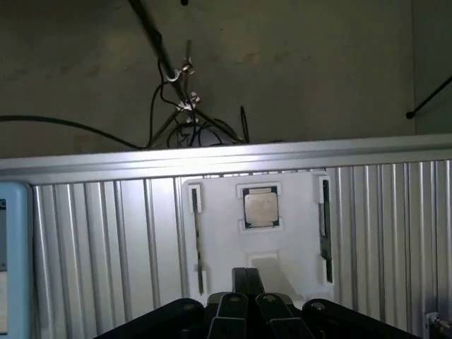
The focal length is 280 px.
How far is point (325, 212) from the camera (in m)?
0.358
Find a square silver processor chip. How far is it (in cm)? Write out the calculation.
Pixel: (259, 200)
Edges: (259, 188), (262, 227)
Span in the image = sqrt((262 - 259)^2 + (227 - 188)^2) = 39 px
Physical span ≈ 5.0 cm
Depth = focal length * physical span / span in the image = 280 * 5.0 / 39 = 35.9 cm
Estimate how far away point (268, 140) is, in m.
1.214
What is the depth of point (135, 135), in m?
1.180
